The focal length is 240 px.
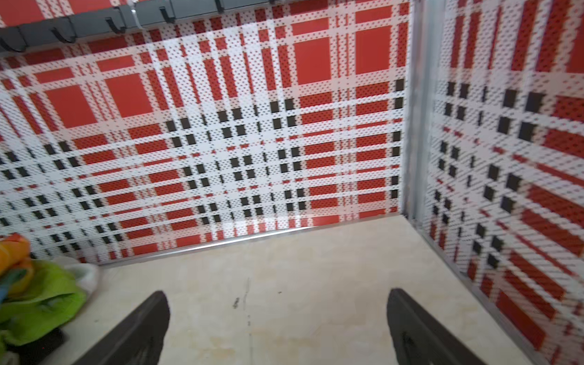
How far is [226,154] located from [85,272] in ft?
1.253

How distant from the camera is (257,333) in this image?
36.7 cm

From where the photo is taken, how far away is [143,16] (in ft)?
1.145

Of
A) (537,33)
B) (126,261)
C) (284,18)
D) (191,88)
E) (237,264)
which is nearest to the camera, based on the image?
(537,33)

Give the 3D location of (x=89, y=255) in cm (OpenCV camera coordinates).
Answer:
(-52.5, 17.5, 58.6)

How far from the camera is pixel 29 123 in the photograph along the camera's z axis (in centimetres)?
43.1

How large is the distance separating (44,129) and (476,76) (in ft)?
2.560

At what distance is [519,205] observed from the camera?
0.336m

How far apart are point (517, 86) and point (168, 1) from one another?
0.504 metres

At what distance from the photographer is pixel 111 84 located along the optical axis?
16.52 inches

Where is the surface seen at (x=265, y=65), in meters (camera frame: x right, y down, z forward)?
(-0.051, -0.210, 0.438)

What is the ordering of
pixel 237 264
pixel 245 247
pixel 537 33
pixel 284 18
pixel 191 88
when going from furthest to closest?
1. pixel 245 247
2. pixel 237 264
3. pixel 191 88
4. pixel 284 18
5. pixel 537 33

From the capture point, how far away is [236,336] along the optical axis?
0.367 metres

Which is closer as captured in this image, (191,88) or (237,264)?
(191,88)

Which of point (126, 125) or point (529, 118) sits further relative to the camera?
point (126, 125)

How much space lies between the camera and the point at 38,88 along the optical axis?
40.6 cm

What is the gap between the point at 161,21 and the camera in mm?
354

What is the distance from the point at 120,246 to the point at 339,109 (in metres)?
0.623

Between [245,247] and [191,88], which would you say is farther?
[245,247]

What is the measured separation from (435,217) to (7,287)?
29.83 inches

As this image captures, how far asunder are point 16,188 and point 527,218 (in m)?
0.933

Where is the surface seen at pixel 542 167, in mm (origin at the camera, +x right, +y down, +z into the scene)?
(302, -18, 299)

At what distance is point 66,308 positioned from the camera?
40.8 centimetres
